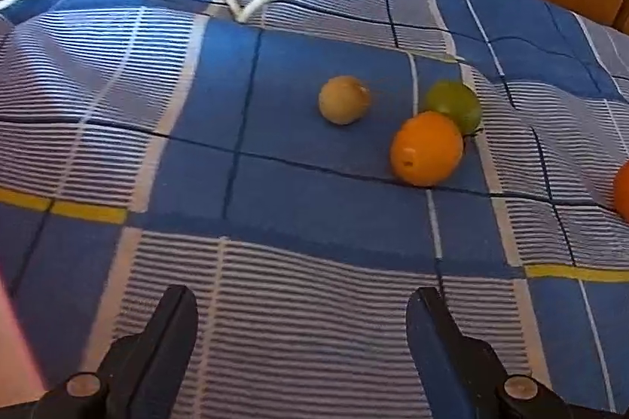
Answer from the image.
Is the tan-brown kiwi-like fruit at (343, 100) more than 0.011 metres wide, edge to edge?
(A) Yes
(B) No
(A) Yes
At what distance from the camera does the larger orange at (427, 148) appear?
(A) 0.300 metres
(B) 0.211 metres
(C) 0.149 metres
(B) 0.211 metres
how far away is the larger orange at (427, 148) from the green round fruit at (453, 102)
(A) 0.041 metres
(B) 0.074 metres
(A) 0.041 metres
